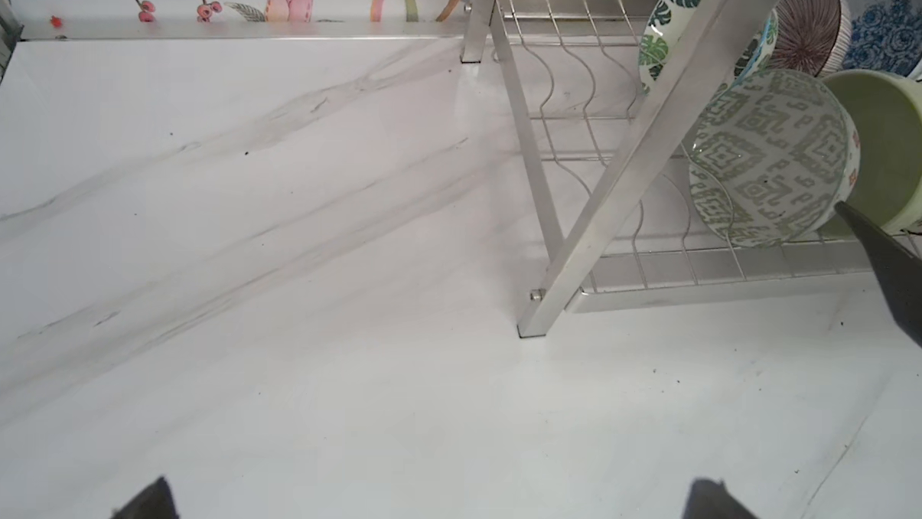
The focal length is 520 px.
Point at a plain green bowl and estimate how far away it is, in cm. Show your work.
Pixel: (901, 119)
Edges: (883, 73), (912, 223)
Apparent size = √((912 − 883)² + (223 − 73)²) = 153 px
Physical size ≈ 9.4 cm
Depth = focal length × physical size ÷ apparent size = 520 × 9.4 ÷ 153 = 31.9 cm
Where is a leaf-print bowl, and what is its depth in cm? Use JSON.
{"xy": [651, 38], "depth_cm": 48.1}
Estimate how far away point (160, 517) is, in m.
0.09
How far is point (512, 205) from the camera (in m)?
0.43
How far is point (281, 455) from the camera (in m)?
0.32
